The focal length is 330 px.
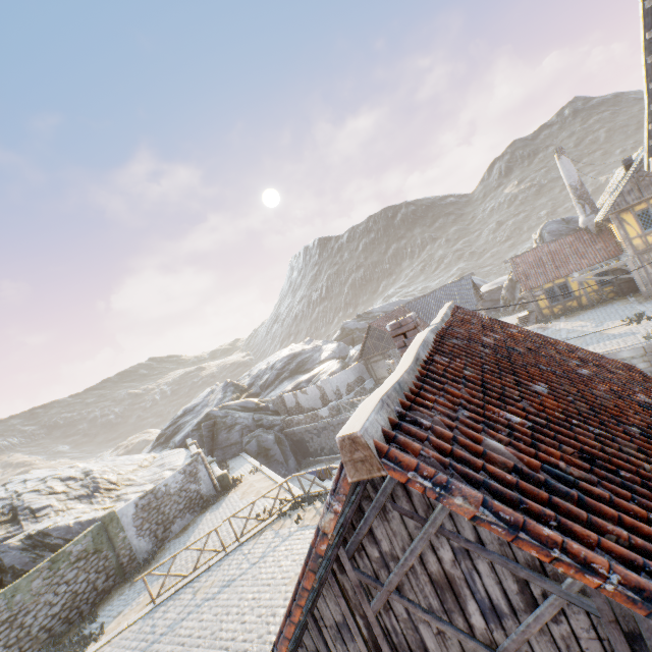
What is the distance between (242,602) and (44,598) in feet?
31.9

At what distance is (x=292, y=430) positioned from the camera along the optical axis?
30062 millimetres

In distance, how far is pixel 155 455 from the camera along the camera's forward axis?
32.2 m

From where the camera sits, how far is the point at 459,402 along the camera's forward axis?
125 inches

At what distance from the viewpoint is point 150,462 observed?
31.0 m

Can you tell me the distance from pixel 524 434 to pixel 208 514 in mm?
20898

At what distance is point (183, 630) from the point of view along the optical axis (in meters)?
10.5

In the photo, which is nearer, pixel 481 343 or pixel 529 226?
pixel 481 343

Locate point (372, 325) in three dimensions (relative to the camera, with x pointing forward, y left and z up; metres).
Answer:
(29.47, -4.19, 0.05)

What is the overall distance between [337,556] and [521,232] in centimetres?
9202

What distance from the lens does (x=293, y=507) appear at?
14930 mm

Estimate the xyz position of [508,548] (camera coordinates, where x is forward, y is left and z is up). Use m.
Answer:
(2.54, -1.43, -1.74)

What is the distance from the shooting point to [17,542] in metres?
16.0

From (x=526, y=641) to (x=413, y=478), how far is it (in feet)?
6.37

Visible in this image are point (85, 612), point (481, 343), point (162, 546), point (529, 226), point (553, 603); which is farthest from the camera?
point (529, 226)

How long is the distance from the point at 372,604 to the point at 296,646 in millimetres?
1346

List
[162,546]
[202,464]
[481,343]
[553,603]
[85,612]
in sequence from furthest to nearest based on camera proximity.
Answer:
[202,464]
[162,546]
[85,612]
[481,343]
[553,603]

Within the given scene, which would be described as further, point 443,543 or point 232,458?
point 232,458

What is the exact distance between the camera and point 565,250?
26.2 meters

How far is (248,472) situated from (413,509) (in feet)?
74.0

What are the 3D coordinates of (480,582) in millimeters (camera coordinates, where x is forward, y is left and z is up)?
(2688, -1272, -2112)

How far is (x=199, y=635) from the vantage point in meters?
9.99

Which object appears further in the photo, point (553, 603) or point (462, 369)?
point (462, 369)
